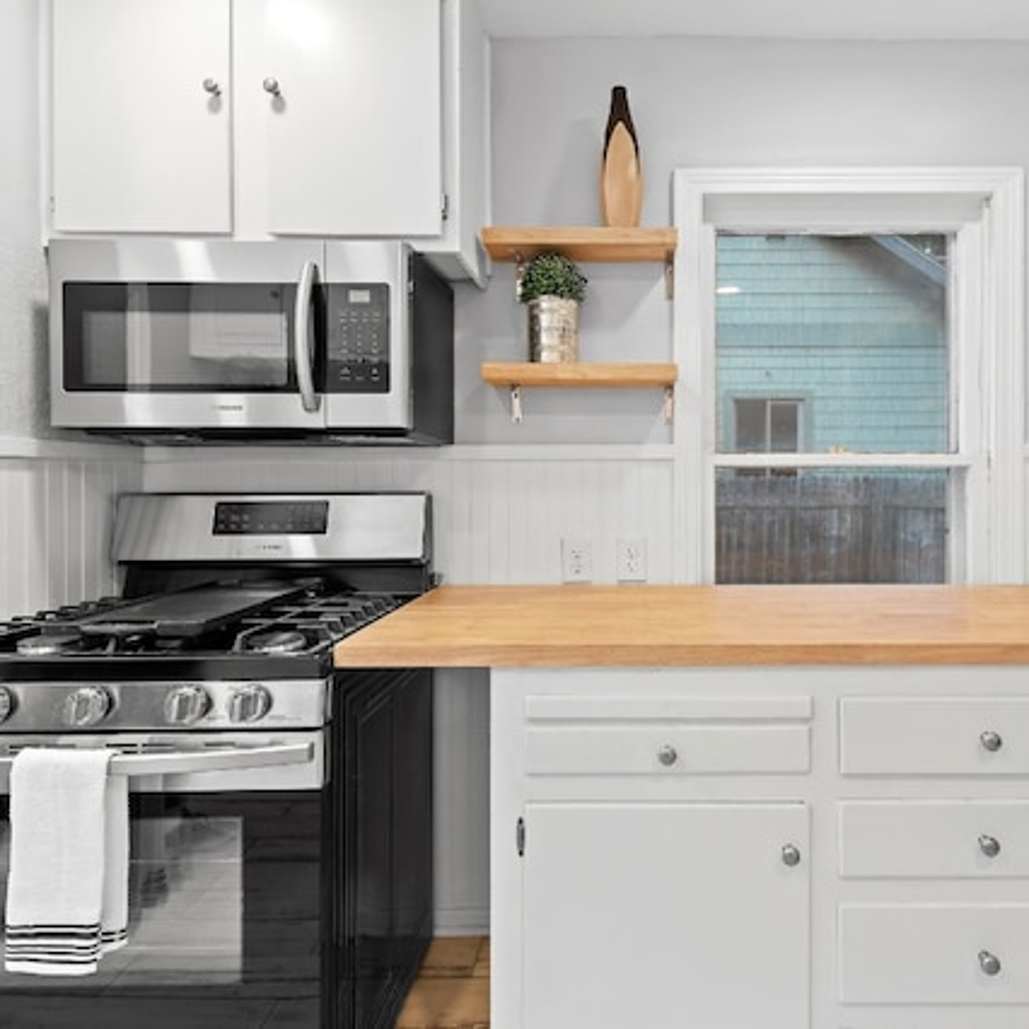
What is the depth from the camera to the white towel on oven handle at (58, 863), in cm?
150.3
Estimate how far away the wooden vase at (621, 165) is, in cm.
245.9
